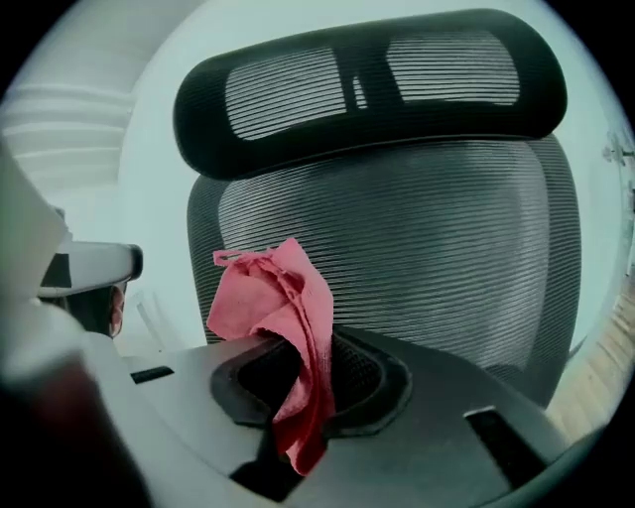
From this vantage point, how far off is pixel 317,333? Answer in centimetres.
Looks like 8.8 centimetres.
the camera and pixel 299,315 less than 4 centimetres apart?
No
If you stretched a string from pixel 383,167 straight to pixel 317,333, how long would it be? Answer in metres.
Somewhere around 0.137 metres.
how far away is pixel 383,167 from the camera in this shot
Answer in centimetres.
It's 11.1 centimetres away.
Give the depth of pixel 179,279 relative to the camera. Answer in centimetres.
Pixel 179,279 sits about 27.6 centimetres away.
